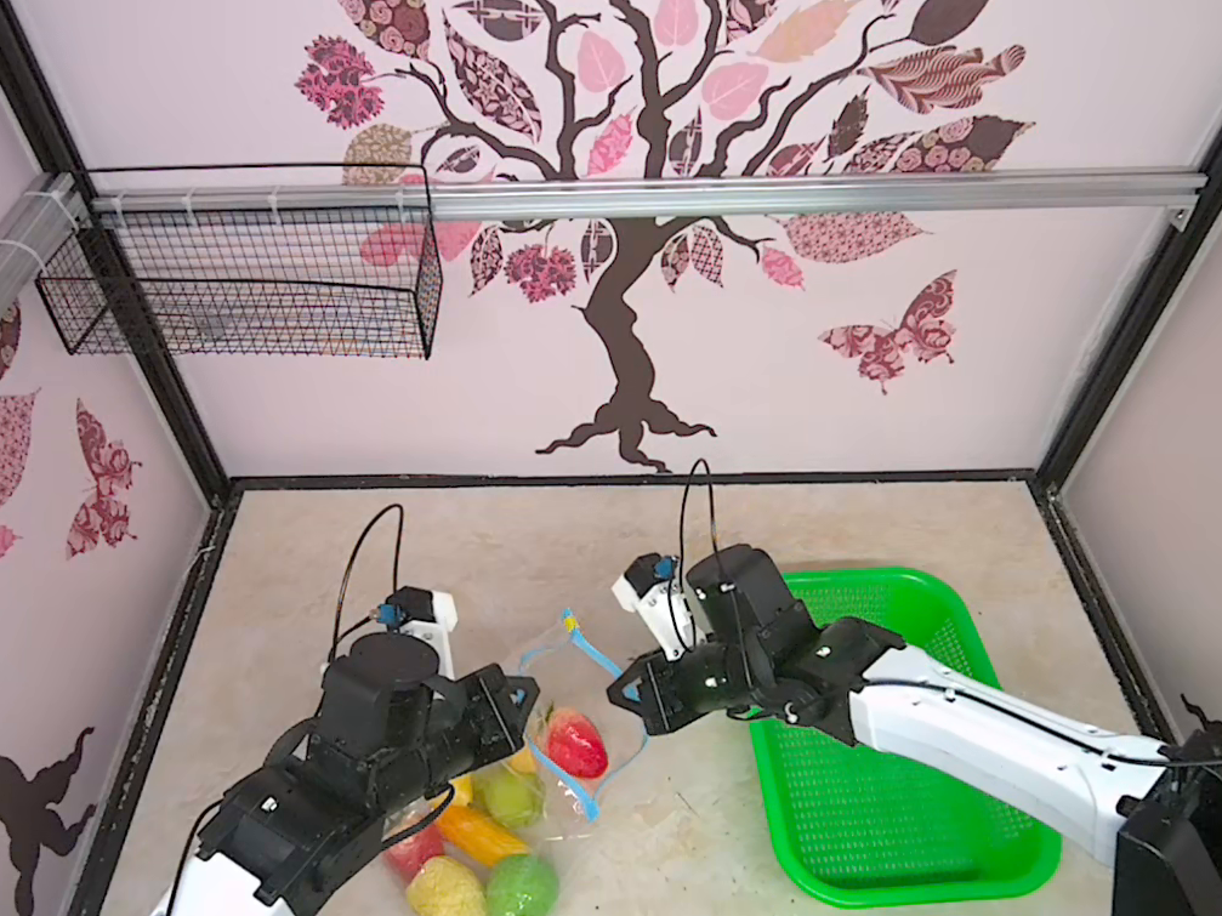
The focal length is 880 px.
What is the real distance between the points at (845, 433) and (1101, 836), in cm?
83.4
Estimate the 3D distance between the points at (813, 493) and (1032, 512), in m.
0.300
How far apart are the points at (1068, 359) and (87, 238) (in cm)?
118.3
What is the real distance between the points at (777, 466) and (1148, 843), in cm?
88.5
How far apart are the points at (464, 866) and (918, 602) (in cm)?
57.2
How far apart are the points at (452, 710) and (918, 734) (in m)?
0.321
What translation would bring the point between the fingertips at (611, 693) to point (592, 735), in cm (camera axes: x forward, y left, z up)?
0.8, 1.7, -4.1
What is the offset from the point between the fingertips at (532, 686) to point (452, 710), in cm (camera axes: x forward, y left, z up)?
-10.5, 5.0, -0.3
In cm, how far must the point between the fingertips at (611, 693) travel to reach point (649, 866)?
20.6
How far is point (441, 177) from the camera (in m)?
0.943
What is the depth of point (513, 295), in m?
1.066
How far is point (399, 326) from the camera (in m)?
0.859
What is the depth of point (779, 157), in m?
0.936
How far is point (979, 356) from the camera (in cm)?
116.2
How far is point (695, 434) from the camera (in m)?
1.235
